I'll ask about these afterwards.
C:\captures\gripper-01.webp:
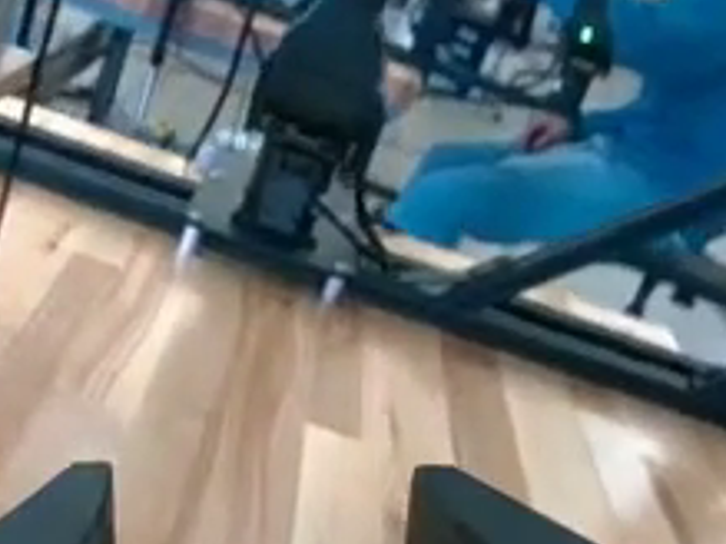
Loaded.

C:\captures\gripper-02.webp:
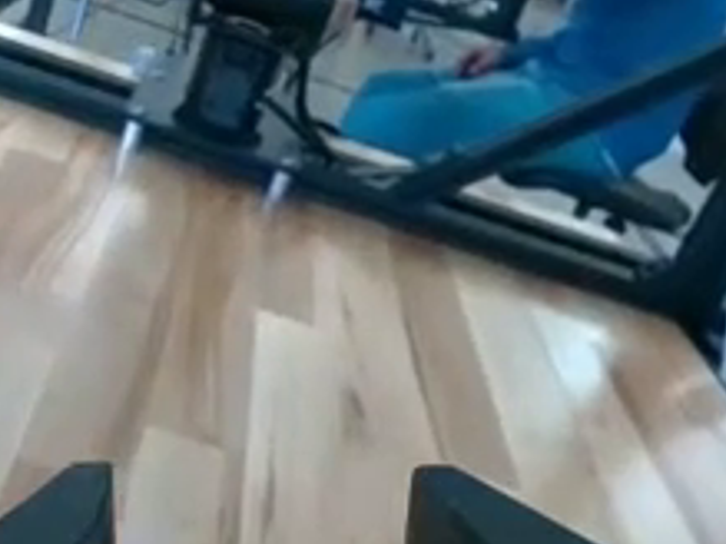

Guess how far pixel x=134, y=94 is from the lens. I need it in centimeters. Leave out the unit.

76.7

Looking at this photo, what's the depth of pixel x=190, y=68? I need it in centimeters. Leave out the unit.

77.0

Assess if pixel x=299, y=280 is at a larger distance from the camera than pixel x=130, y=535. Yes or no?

yes

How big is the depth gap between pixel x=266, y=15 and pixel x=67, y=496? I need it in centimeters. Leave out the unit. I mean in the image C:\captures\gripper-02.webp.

63.0

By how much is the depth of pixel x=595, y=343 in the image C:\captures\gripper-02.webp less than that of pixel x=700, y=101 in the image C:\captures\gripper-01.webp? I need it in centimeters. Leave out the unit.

144.9

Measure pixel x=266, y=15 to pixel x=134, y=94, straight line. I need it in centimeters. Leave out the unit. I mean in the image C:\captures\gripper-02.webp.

11.8

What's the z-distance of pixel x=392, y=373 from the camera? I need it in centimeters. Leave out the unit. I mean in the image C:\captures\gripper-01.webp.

70.1

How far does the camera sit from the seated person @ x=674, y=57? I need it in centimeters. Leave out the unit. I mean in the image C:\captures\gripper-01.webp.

213.0

